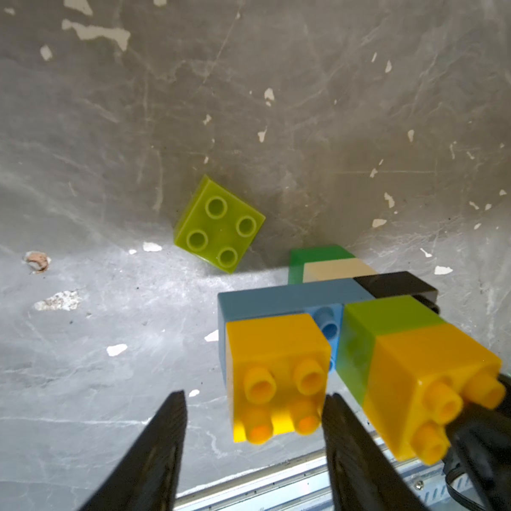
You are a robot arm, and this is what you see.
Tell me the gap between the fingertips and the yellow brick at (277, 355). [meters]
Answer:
The fingertips are 0.023 meters from the yellow brick at (277, 355).
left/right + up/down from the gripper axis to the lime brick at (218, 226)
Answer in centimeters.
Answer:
To center the lime brick at (218, 226) on the tool axis, the gripper moves 1.4 centimeters to the left and 3.9 centimeters up.
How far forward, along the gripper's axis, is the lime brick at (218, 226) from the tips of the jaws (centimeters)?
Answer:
The lime brick at (218, 226) is 5.8 centimeters ahead.
